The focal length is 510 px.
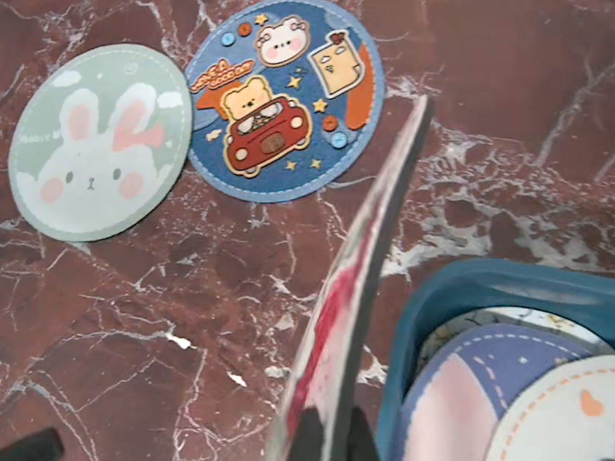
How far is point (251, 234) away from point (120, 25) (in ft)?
0.81

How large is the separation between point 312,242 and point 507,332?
5.84 inches

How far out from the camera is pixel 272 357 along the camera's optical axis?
0.38 metres

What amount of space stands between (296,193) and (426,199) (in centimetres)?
10.2

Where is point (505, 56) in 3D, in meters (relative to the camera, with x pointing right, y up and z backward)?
(0.161, 0.132, -0.389)

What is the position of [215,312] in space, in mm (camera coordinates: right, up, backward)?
(-69, -54, -401)

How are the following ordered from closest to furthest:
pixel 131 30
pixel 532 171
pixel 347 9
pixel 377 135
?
pixel 532 171 < pixel 377 135 < pixel 347 9 < pixel 131 30

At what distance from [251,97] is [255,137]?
1.41 inches

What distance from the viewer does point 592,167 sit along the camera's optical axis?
0.36m

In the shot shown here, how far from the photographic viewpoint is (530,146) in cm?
37.1

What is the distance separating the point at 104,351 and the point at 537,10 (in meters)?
0.43

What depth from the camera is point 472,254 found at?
36.6 centimetres

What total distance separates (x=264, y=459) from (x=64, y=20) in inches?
16.74

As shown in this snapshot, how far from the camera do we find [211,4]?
465mm

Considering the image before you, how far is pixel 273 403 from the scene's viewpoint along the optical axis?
14.84 inches

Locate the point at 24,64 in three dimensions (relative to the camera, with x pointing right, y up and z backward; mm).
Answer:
(-282, 156, -499)

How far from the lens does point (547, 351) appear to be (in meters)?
0.33

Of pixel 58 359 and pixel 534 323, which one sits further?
pixel 58 359

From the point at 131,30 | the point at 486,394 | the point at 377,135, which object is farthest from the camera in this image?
the point at 131,30

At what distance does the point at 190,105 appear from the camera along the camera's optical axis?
0.44m

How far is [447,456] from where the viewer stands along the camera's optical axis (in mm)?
321

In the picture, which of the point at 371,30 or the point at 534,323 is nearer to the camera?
the point at 534,323
